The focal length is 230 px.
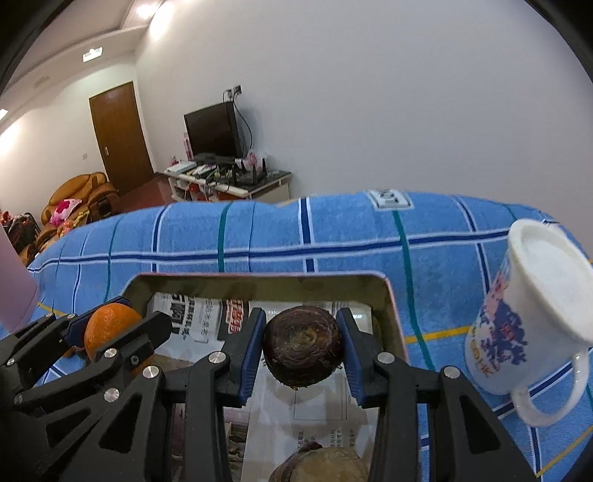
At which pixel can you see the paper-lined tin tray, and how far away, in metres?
(389, 297), 0.127 metres

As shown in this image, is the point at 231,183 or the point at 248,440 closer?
the point at 248,440

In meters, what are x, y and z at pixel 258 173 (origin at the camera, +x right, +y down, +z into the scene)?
(-0.259, -0.516, 1.339)

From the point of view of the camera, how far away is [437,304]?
0.526 feet

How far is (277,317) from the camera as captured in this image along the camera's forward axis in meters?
0.11

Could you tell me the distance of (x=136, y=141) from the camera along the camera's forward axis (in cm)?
294.0

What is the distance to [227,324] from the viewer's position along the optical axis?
0.17 m

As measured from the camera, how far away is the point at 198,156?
5.987ft

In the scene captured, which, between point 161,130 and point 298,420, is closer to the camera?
point 298,420

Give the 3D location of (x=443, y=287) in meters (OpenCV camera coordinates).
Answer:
(0.119, 0.026, 0.160)

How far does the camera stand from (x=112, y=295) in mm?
190

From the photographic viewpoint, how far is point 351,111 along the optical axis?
0.94 meters

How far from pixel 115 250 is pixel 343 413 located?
0.911 feet

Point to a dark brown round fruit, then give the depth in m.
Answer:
(302, 347), 0.094 m

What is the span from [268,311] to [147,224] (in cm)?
16.4

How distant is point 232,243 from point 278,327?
0.11 m

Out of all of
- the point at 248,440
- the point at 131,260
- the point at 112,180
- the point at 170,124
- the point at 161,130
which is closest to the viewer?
the point at 248,440

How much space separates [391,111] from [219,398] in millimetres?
1129

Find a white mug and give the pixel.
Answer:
[534,315]

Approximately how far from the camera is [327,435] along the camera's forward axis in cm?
10.4
